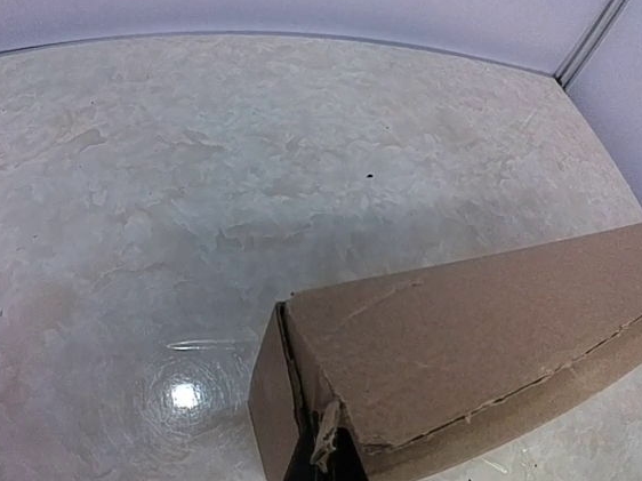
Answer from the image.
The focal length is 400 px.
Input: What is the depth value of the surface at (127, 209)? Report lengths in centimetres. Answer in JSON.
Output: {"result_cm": 32.0}
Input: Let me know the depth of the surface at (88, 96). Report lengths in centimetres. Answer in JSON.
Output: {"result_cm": 37.9}
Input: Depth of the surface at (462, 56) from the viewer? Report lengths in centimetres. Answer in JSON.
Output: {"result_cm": 62.9}
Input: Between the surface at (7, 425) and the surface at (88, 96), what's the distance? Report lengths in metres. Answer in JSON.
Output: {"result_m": 0.342}
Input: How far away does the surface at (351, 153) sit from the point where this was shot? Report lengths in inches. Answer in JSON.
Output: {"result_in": 16.1}
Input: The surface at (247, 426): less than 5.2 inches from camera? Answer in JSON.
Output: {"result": false}
